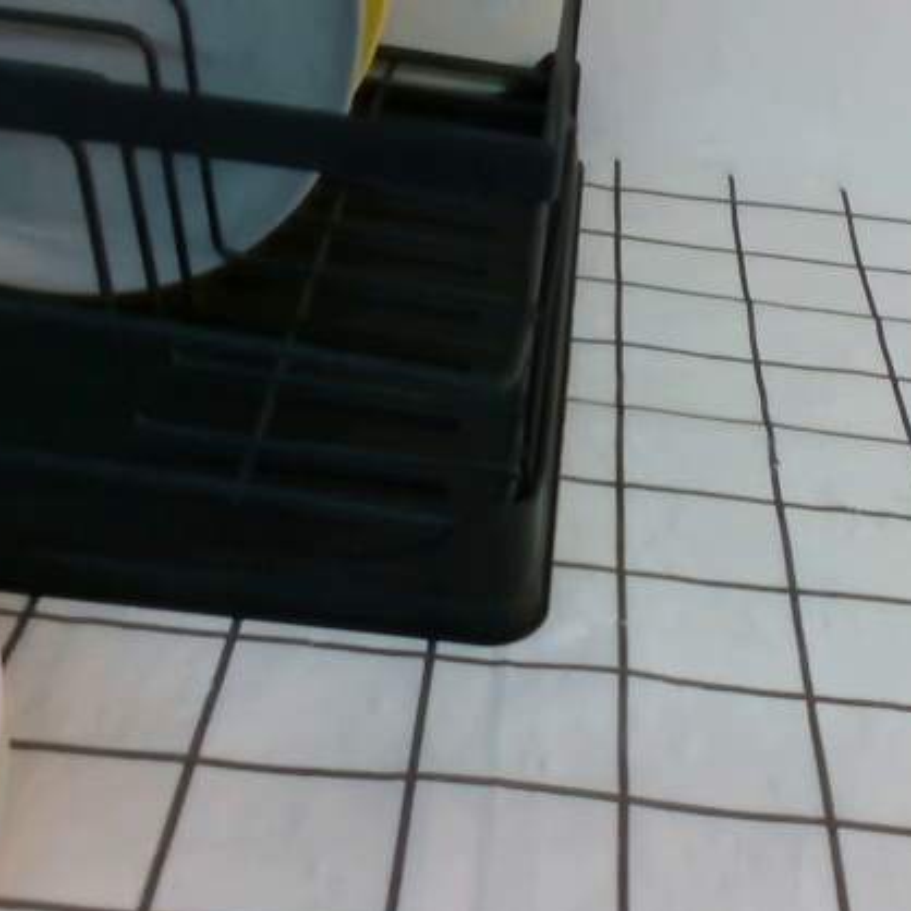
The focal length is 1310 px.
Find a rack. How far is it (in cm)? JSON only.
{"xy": [332, 436], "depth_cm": 39.2}
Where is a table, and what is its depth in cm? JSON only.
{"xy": [877, 543], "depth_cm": 42.9}
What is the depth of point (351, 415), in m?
0.40
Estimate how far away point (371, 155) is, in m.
0.31
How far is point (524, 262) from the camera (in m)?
0.52
